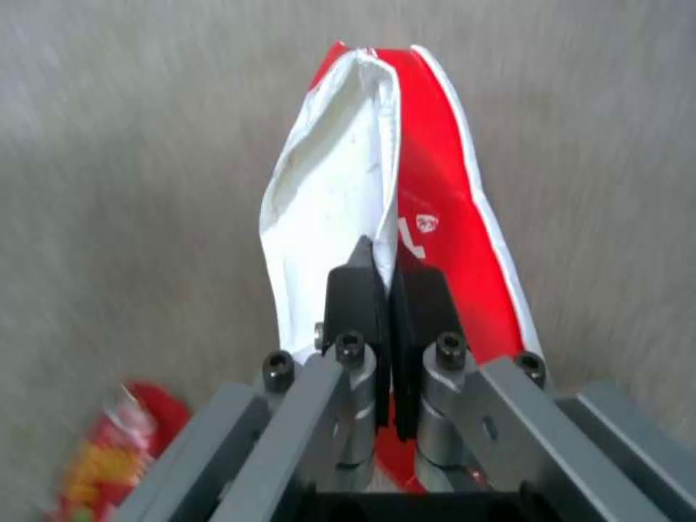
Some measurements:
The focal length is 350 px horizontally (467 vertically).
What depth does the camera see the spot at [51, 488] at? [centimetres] Somewhere near 19.3 centimetres.
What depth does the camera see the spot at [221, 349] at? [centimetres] Somewhere near 21.0 centimetres.
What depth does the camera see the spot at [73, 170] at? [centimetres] Somewhere near 29.4 centimetres.
